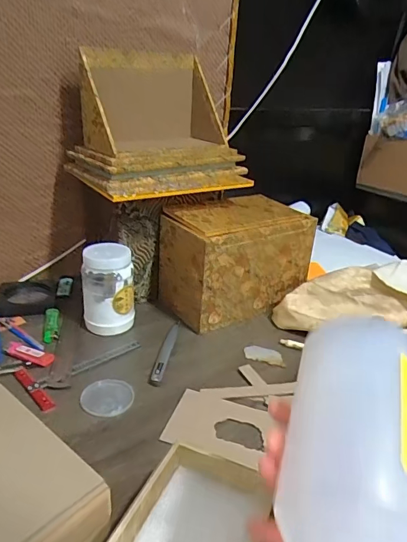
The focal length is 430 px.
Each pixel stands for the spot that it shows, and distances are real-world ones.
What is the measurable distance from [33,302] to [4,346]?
0.118 metres

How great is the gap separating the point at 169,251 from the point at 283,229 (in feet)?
0.622

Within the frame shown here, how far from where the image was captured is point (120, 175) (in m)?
0.615

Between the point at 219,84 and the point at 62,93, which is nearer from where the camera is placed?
the point at 62,93

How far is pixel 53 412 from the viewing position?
51.1 cm

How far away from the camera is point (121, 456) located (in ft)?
1.544

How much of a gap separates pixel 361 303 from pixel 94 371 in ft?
1.436

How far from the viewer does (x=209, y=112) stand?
29.63 inches

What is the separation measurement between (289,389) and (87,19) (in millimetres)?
628

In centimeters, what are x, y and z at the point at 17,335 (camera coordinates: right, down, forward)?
(-27.7, 9.6, 63.7)

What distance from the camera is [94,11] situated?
0.662 meters

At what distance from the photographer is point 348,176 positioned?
4.389 feet

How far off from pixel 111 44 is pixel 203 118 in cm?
19.2

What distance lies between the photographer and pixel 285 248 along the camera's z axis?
0.720 meters

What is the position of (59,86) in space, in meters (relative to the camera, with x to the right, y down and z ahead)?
(-0.233, -0.299, 0.691)

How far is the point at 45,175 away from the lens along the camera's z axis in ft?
2.397

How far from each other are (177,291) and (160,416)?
9.39 inches

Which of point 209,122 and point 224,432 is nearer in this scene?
point 224,432

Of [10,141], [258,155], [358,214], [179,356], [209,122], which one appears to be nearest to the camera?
[179,356]

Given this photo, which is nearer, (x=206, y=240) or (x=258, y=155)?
(x=206, y=240)

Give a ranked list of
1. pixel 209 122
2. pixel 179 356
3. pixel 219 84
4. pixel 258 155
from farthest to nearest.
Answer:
pixel 258 155 → pixel 219 84 → pixel 209 122 → pixel 179 356

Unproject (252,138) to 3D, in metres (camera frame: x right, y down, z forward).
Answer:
(0.121, -0.324, 1.048)

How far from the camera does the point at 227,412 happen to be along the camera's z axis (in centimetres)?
52.8
